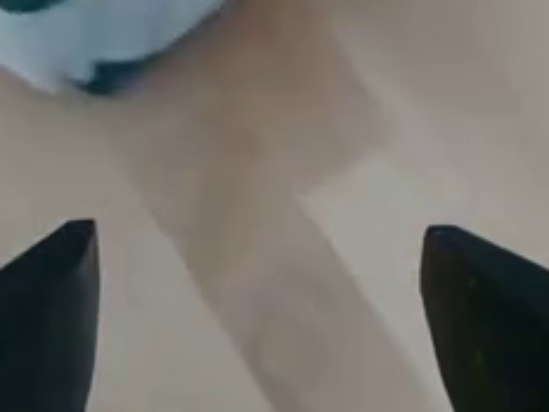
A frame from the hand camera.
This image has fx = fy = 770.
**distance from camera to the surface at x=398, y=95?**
Roughly 29.6 centimetres.

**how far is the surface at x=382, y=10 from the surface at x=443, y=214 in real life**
About 8.5 centimetres apart.

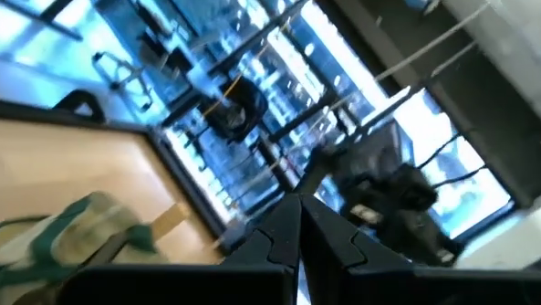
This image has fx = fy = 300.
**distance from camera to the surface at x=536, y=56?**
Roughly 265.1 centimetres.

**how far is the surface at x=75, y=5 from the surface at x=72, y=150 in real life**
About 372.6 centimetres apart.

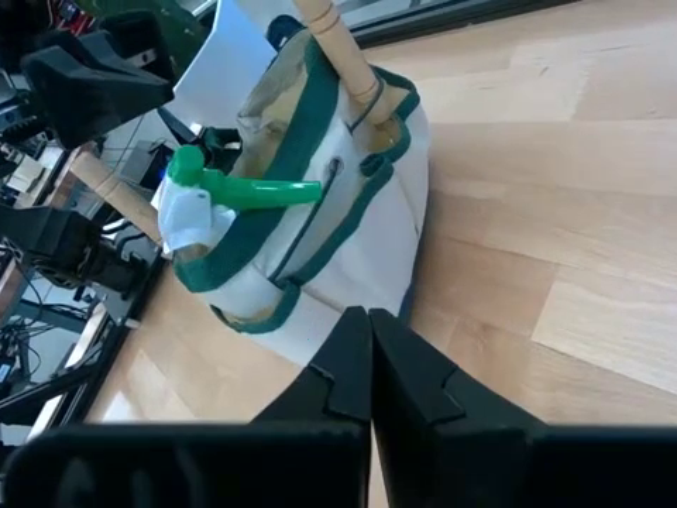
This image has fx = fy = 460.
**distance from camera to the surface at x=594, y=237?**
Roughly 25.1 centimetres.

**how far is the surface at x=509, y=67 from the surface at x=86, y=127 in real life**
About 30.0 centimetres apart.

